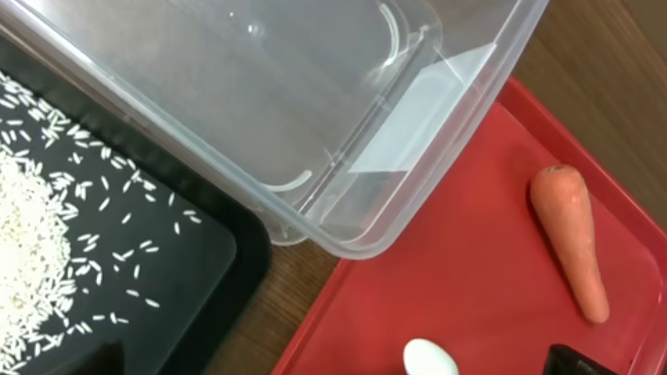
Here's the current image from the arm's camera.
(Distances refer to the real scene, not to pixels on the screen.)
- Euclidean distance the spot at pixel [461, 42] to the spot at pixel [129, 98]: 18.3 cm
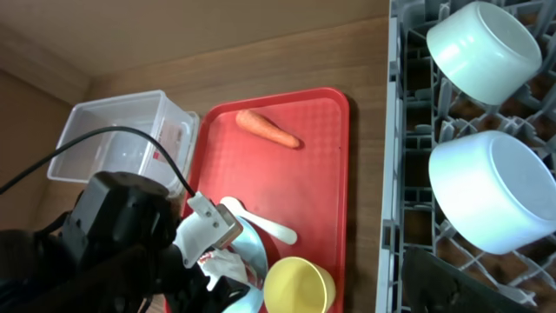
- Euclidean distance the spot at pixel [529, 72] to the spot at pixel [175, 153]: 52.5 cm
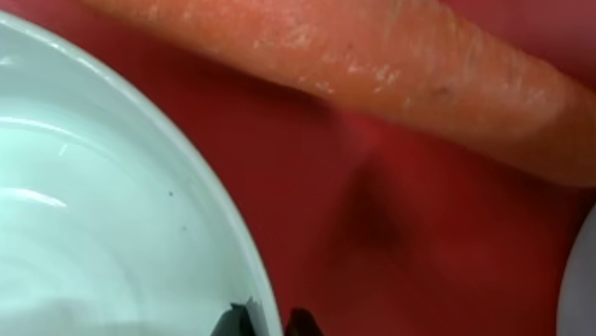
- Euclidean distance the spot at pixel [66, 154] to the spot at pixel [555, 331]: 11.7 cm
